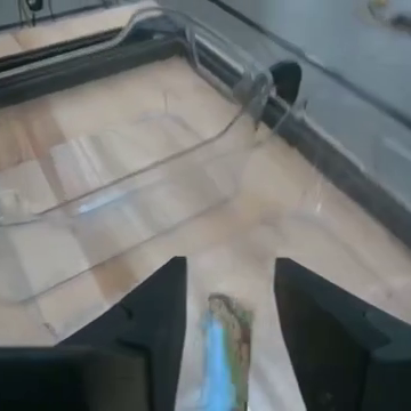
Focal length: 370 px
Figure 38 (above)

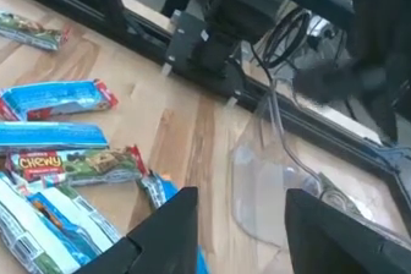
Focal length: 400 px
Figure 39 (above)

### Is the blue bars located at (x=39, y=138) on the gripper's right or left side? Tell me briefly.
From what I can see, left.

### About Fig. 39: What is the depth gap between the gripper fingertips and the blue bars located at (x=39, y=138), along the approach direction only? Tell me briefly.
Approx. 217 millimeters.

